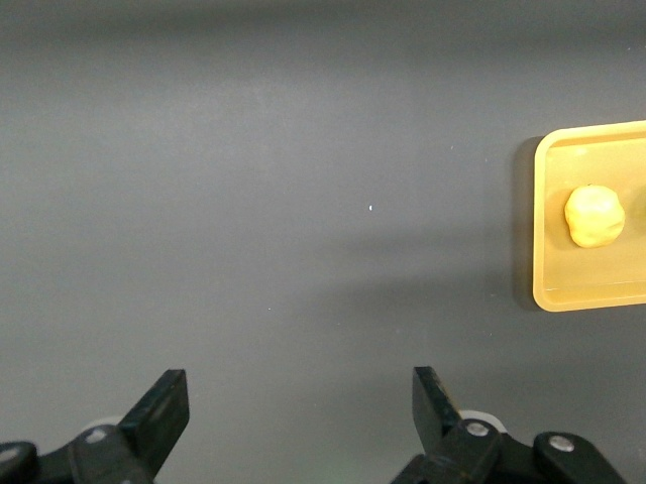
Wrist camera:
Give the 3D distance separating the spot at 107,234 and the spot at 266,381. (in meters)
0.334 m.
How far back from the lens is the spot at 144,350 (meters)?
0.619 m.
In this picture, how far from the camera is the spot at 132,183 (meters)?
0.565 m.
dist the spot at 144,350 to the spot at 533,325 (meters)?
0.614 m.
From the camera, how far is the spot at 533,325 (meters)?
0.608 m.
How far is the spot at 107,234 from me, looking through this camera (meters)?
0.581 m.
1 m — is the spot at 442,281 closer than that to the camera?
Yes.
